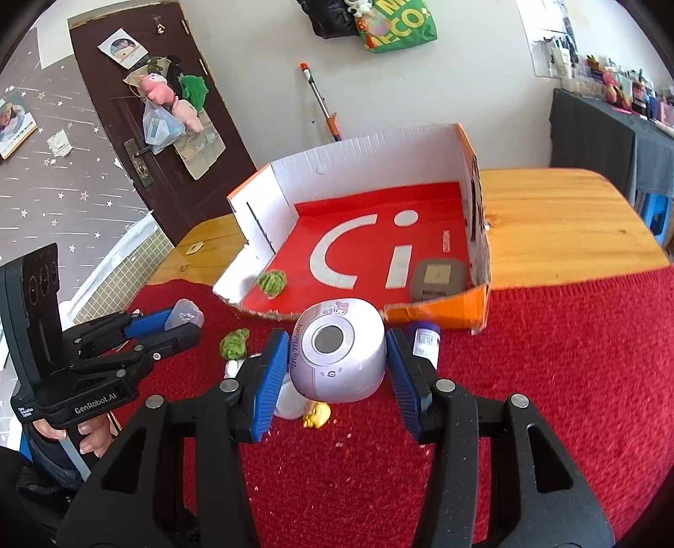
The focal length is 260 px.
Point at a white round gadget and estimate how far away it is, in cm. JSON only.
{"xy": [338, 345], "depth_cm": 10.8}
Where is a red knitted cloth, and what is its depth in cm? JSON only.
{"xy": [295, 480], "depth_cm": 14.8}
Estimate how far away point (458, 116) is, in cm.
95.1
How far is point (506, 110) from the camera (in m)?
0.80
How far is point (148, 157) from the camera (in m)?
0.95
